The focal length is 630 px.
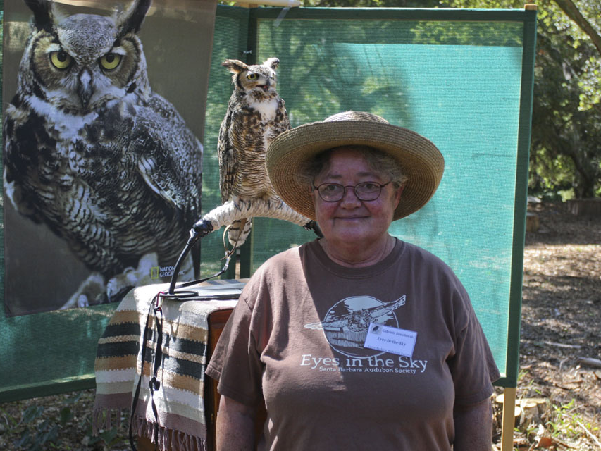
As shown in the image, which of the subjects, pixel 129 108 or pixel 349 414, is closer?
pixel 349 414

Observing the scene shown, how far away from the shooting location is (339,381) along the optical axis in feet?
4.89

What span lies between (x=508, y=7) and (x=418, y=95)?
4086 mm

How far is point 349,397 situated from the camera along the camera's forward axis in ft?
4.85

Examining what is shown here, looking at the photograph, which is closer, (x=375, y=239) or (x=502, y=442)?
(x=375, y=239)

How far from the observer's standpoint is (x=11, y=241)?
260cm

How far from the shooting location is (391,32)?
300cm

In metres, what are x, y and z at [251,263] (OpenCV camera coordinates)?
(-0.25, 0.19, 3.20)

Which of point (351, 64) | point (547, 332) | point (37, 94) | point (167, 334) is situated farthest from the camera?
point (547, 332)

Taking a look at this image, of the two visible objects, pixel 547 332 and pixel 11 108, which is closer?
pixel 11 108

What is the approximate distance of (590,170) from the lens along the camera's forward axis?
11.6m

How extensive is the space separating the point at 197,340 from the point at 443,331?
0.87 metres

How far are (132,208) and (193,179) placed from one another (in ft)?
1.14

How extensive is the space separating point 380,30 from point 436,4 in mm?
4740

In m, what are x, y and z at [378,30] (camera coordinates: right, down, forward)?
(0.37, -0.94, 3.01)

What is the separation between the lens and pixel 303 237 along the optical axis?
126 inches

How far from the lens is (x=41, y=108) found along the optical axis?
2588mm

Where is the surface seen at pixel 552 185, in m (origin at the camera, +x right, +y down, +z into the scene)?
(5.06, -0.80, 12.61)

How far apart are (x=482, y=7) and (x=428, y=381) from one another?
5.66m

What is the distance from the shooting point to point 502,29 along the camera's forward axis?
2.90m

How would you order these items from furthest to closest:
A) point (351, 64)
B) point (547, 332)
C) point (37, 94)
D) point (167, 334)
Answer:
point (547, 332)
point (351, 64)
point (37, 94)
point (167, 334)

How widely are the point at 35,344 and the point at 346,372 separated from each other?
1828 millimetres

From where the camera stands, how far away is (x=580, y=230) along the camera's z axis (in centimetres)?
1012
